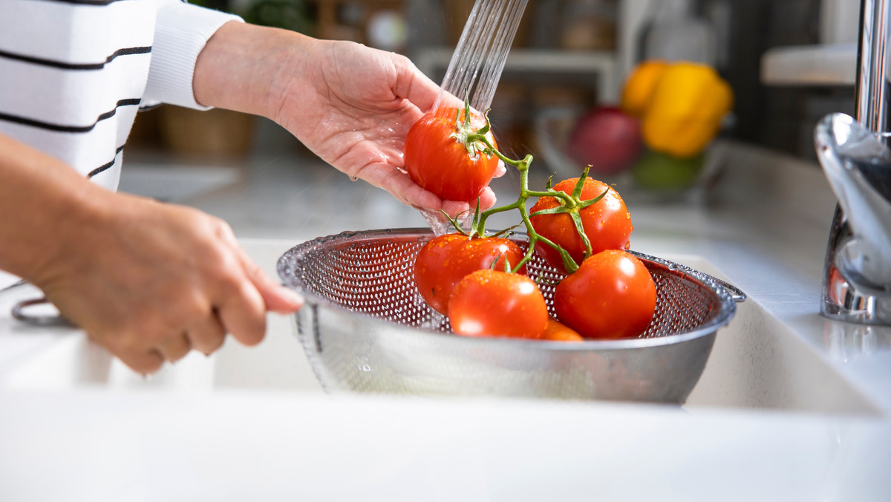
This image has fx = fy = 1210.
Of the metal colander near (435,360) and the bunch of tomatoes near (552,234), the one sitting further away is the bunch of tomatoes.
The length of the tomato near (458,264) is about 59 mm.
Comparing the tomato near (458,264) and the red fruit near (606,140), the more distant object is the red fruit.
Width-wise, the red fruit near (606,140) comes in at 75 mm.
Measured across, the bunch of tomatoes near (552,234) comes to 114 mm.
